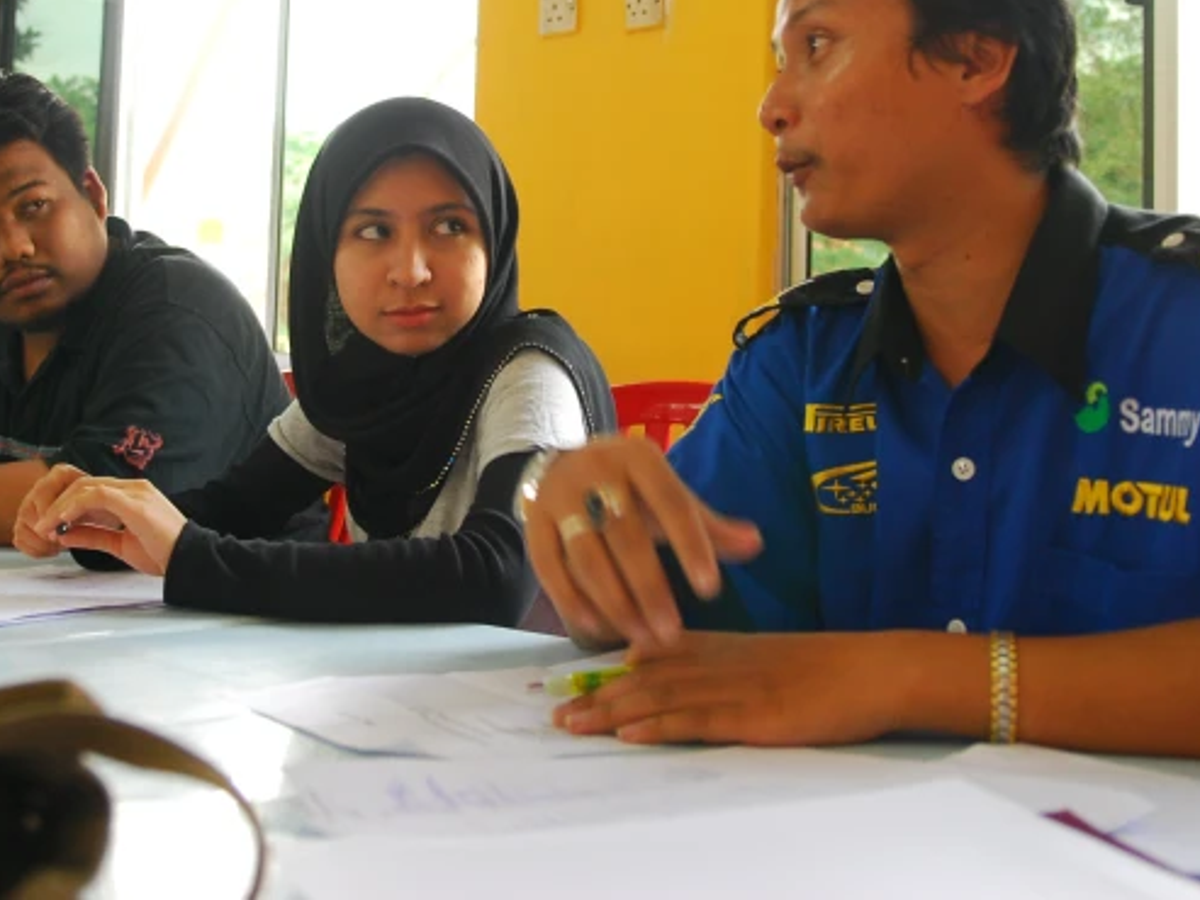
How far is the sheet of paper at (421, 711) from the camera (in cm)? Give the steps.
Edge pixels: (251, 704), (636, 748)
True size: about 23.3 cm
Size in the image = sqrt((636 - 251)^2 + (748 - 704)^2) = 388 px
Focal length: about 1410 px
Depth = focal length * true size / size in the image = 1410 * 23.3 / 388 = 84.7 cm
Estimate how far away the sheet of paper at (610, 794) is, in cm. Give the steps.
Edge pixels: (290, 790), (927, 778)
True size: about 31.8 cm
Size in the image = sqrt((927 - 290)^2 + (790 - 778)^2) = 637 px
Depth = focal length * true size / size in the image = 1410 * 31.8 / 637 = 70.4 cm
